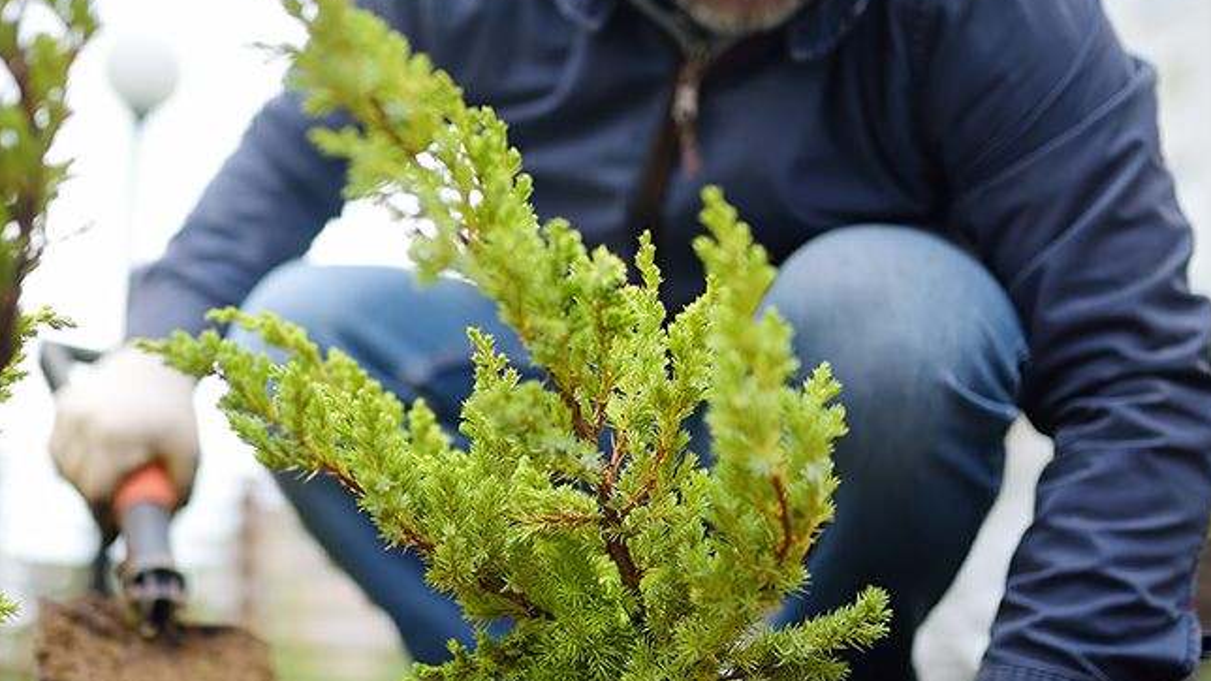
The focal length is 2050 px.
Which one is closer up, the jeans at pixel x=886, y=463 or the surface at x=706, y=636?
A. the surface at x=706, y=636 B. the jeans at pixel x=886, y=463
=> A
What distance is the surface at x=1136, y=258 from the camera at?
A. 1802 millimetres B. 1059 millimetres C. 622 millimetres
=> B
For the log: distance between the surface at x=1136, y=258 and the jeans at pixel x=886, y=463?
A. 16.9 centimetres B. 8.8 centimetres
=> A
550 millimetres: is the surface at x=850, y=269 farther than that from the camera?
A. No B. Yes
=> B
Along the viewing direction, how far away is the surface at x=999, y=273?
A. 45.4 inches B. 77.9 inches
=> A
